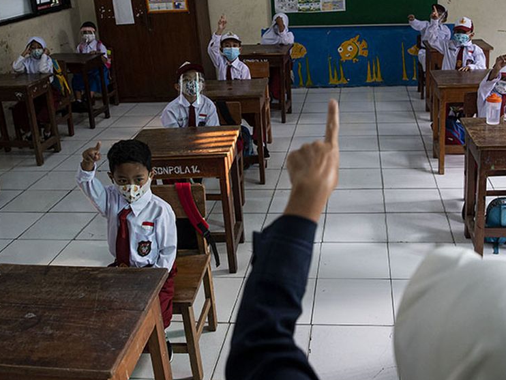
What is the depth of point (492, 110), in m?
3.74
